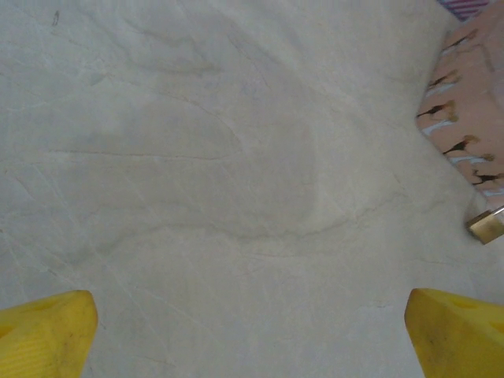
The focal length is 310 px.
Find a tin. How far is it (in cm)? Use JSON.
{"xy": [469, 95], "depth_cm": 27.3}
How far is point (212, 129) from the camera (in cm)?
21.4
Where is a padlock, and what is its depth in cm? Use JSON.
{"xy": [489, 224], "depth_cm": 31.1}
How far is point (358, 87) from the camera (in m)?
0.29
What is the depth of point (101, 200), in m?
0.18
